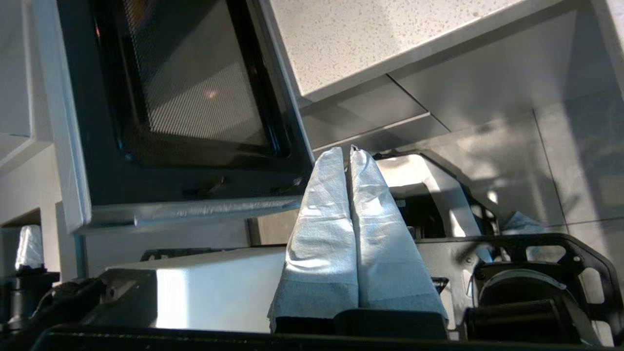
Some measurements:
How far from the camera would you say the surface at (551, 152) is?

91.9 centimeters

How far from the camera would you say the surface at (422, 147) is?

111.1 centimeters

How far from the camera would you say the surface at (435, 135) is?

104.8 centimeters

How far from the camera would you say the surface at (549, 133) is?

91.8 centimeters

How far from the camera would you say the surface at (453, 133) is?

105.7 centimeters

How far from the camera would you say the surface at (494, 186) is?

99.8 centimeters

